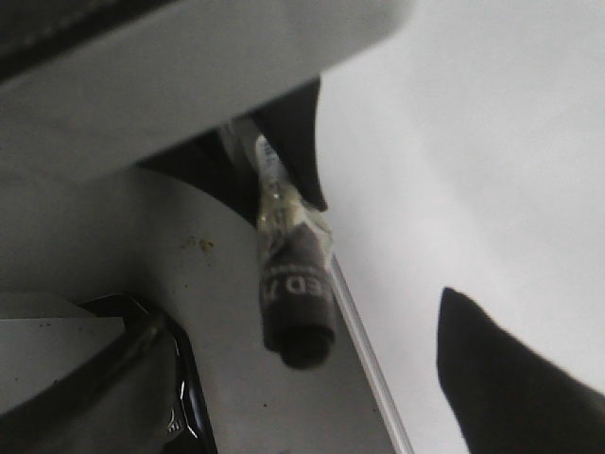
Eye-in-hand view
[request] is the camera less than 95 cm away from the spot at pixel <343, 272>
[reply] yes
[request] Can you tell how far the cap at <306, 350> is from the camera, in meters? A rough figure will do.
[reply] 0.12 m
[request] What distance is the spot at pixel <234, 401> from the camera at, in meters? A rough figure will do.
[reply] 1.02 m
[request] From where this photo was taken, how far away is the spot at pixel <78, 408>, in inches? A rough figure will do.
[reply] 3 in
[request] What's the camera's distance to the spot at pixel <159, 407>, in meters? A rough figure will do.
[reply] 0.10 m
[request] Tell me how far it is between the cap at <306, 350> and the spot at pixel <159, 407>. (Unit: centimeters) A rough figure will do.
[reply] 4 cm
